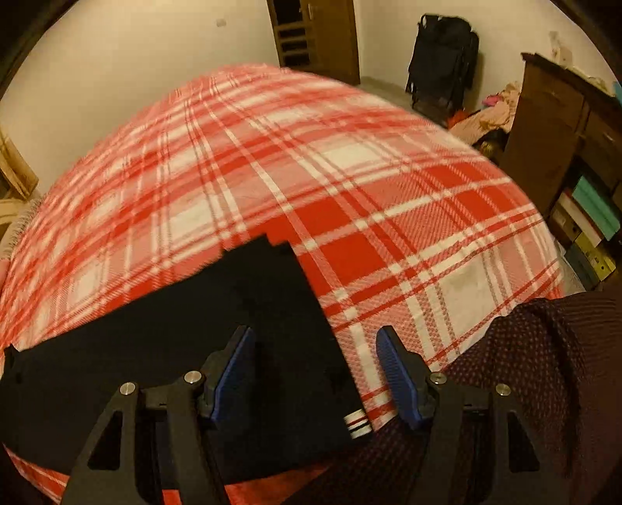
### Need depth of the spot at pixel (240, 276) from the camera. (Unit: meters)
I'd estimate 0.163 m.

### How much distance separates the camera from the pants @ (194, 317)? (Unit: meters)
It's roughly 0.150 m from the lens.

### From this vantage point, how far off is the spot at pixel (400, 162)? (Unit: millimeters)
Around 208 mm.

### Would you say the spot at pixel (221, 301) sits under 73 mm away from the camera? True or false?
False

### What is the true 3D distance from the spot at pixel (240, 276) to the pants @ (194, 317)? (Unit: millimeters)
~45 mm

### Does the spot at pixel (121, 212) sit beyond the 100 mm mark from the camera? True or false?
True

